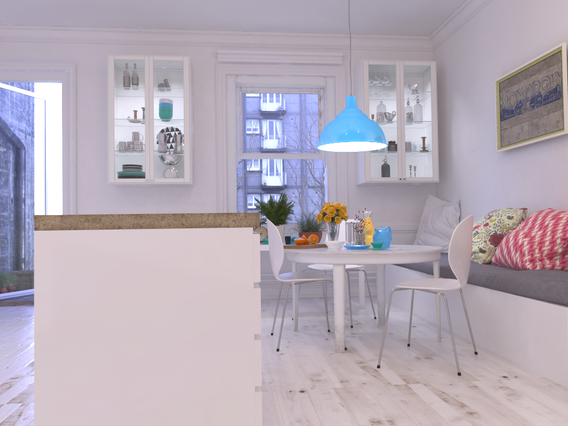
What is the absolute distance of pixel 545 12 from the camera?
3.93 m

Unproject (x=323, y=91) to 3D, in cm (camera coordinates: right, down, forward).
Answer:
(45, -139, 613)

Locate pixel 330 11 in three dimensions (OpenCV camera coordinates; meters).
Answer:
(0.47, -2.02, 5.32)

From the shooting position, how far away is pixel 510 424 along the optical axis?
211 centimetres

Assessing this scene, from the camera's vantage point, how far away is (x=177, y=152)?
17.8 ft

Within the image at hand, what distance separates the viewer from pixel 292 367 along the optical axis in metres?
3.02

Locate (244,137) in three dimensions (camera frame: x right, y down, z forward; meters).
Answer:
(-0.45, -0.85, 6.04)

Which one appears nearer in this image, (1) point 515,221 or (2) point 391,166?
(1) point 515,221

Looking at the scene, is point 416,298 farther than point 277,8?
No

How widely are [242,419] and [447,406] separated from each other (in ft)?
3.72

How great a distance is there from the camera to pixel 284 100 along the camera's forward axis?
6.10 meters

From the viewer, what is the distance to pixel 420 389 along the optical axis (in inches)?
101

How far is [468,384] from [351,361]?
2.31 ft

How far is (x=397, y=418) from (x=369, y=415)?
12cm

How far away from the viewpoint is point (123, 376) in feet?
5.17

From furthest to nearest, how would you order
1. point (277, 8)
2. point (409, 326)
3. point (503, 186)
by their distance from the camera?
point (277, 8) > point (503, 186) > point (409, 326)

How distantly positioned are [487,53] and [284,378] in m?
3.60

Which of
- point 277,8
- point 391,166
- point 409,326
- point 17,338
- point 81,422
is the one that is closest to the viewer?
point 81,422

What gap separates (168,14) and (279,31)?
3.96ft

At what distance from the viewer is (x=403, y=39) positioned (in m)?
6.06

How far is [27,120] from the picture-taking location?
21.0 feet

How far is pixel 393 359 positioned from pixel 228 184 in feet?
10.7
